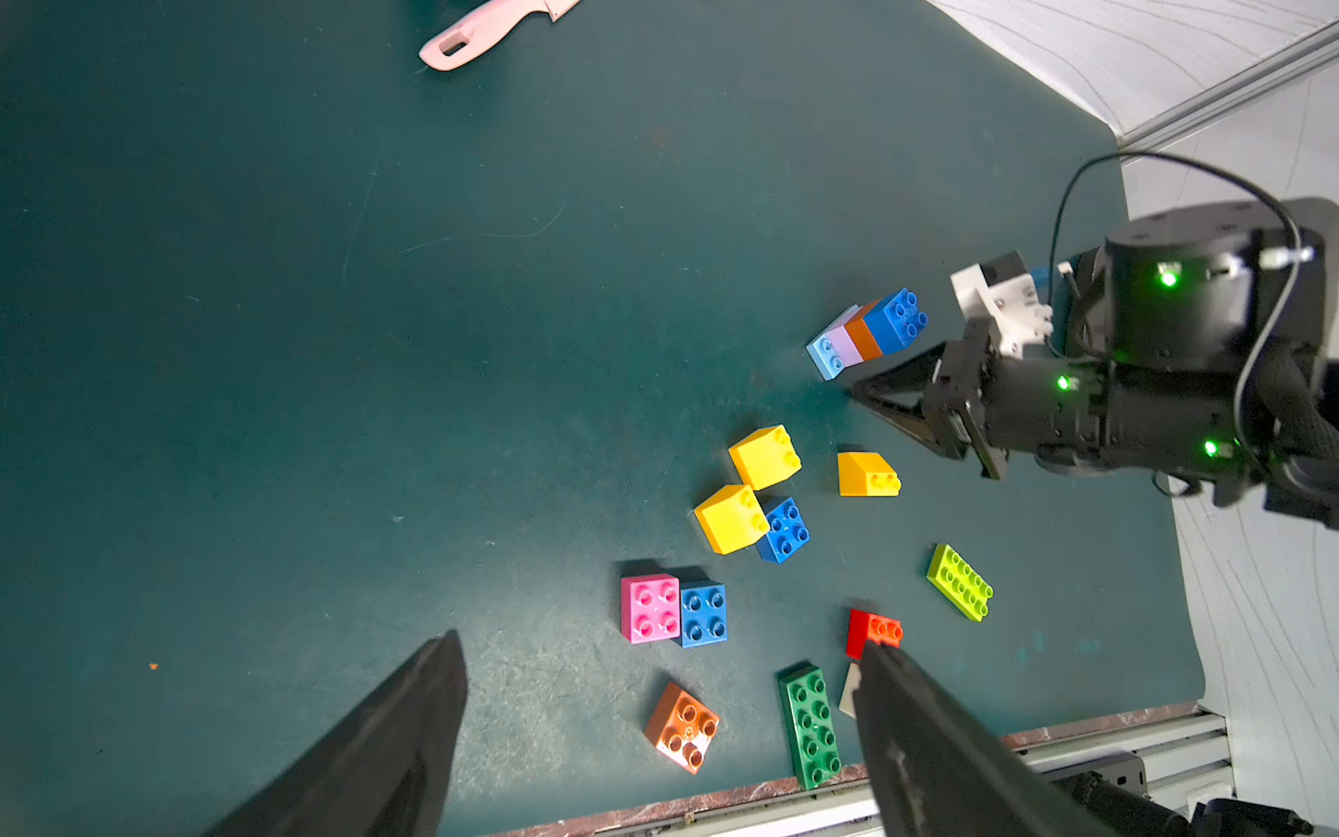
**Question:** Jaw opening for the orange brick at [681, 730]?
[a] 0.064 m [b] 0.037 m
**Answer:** [b] 0.037 m

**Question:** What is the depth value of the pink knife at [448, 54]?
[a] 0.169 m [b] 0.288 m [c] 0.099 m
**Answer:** [b] 0.288 m

